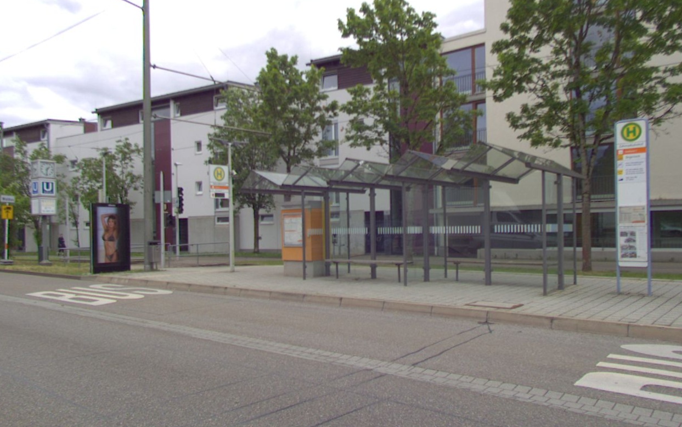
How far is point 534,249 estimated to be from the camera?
24.1m

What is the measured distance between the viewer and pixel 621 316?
7.90 meters

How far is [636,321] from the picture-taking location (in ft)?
24.9

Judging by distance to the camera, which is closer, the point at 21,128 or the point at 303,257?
the point at 303,257

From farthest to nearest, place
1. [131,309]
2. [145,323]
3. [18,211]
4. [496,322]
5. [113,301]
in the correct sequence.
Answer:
[18,211]
[113,301]
[131,309]
[145,323]
[496,322]

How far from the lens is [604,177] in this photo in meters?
26.1

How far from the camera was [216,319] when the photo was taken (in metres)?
9.74

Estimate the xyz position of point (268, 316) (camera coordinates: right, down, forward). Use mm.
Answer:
(-1313, 1794, 9750)

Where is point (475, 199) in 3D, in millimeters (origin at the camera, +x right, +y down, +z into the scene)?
(6663, -637, 27428)

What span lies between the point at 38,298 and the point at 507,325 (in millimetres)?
11345

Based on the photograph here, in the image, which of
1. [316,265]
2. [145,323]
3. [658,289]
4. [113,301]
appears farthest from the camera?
[316,265]

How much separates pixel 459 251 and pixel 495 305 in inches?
834

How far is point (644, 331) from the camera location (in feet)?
24.0

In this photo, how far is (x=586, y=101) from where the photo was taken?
56.8ft

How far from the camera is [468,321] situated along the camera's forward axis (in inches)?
344

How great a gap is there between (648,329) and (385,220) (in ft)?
74.5

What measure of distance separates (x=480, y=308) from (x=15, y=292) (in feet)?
42.6

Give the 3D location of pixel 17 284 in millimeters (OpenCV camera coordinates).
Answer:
(-10530, 2235, 17406)

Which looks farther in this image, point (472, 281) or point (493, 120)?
point (493, 120)

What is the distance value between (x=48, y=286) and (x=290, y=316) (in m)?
10.4

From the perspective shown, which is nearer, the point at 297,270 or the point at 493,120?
the point at 297,270

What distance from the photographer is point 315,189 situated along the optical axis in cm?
1411

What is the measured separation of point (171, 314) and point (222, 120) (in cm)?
2225
